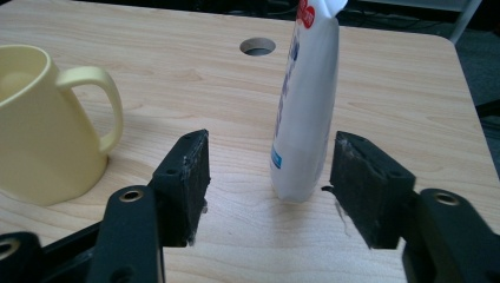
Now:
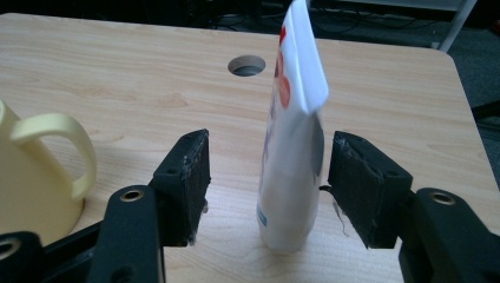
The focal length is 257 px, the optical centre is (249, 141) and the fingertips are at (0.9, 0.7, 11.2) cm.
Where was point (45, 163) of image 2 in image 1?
[79, 114]
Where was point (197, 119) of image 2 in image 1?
[211, 92]
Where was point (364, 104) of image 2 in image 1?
[369, 81]
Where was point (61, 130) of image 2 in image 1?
[97, 79]
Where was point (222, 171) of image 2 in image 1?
[236, 135]
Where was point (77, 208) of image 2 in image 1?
[103, 161]
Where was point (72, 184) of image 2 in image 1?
[100, 139]
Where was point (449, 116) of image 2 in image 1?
[448, 93]
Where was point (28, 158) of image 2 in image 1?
[66, 106]
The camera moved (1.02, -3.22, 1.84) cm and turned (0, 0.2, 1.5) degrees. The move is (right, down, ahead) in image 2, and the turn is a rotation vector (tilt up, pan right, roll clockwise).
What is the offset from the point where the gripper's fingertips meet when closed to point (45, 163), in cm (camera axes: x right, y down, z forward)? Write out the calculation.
Same point in image 1: (79, 114)
Lens distortion: small
With the camera's turn undone = (79, 114) rotated by (0, -0.2, -1.5) degrees = (77, 118)
Shift in y = 118 - 163 = -45 px
Pixels from centre = 118 - 141 = -23 px
Depth = (focal length × move down - pixels from centre × move ahead) / shift = (257 × (-3.22) - (-23) × 1.84) / (-45) = (-827.54 - (-42.32)) / (-45) = -785.22 / (-45) = 17.4 cm
Right of the camera = (x - centre x) × depth / focal length = (45 - 249) × 17.4 / 257 = -13.8 cm
Down from the camera = (y - centre y) × depth / focal length = (163 - 141) × 17.4 / 257 = 1.5 cm
Offset = (right, down, depth) - fingertips = (-13.8, 1.5, 17.4) - (0.9, 0.7, 11.2) = (-14.7, 0.8, 6.2) cm
Between the fingers? no
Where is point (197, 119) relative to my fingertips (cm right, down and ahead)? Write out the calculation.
Same point in image 1: (211, 92)
Lens distortion: small
With the camera's turn undone = (211, 92) rotated by (0, -0.2, -1.5) degrees = (209, 93)
Shift in y = 93 - 119 = -26 px
Pixels from centre = 93 - 141 = -48 px
Depth = (focal length × move down - pixels from centre × move ahead) / shift = (257 × (-3.22) - (-48) × 1.84) / (-26) = (-827.54 - (-88.32)) / (-26) = -739.22 / (-26) = 28.4 cm
Right of the camera = (x - centre x) × depth / focal length = (197 - 249) × 28.4 / 257 = -5.7 cm
Down from the camera = (y - centre y) × depth / focal length = (119 - 141) × 28.4 / 257 = -2.4 cm
Offset = (right, down, depth) - fingertips = (-5.7, -2.4, 28.4) - (0.9, 0.7, 11.2) = (-6.6, -3.1, 17.2) cm
Between the fingers? no
